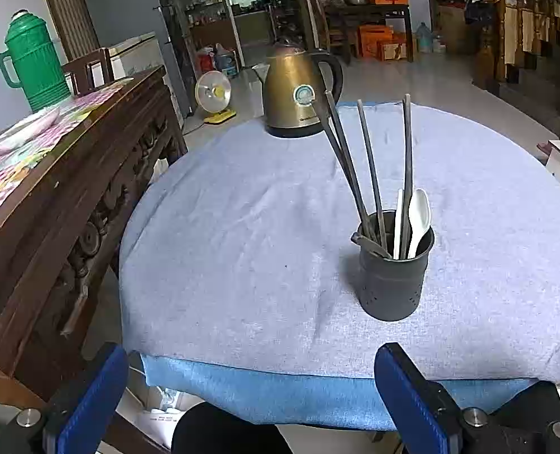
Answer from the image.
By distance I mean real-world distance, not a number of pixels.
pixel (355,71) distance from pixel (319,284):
3.650 meters
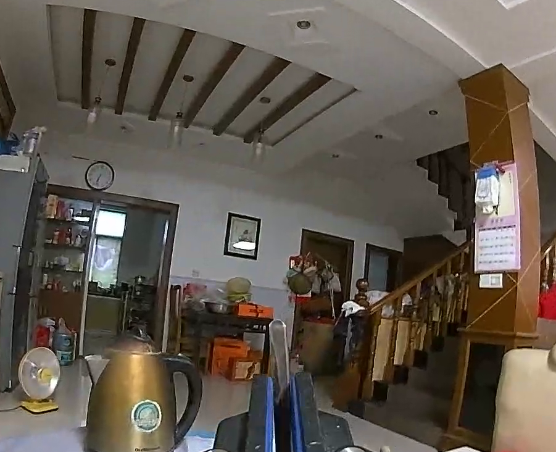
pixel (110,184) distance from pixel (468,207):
4.980 meters
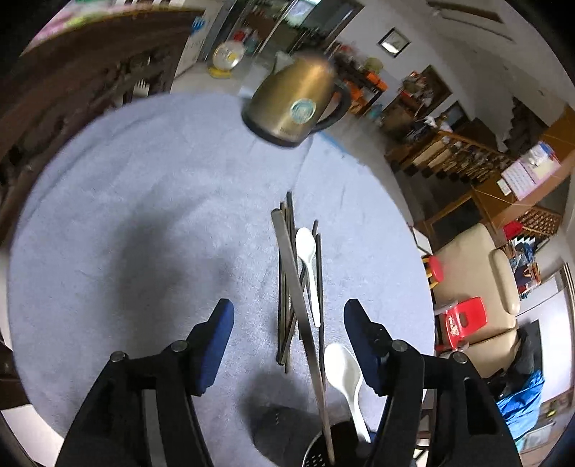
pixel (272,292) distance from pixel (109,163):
0.303 meters
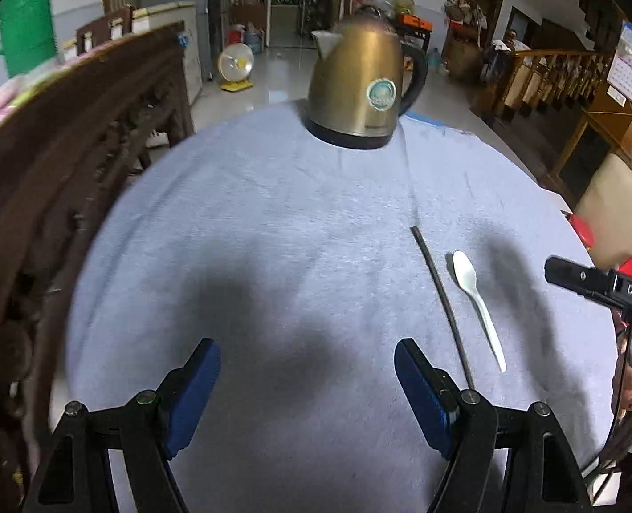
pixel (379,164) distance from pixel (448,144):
0.210 meters
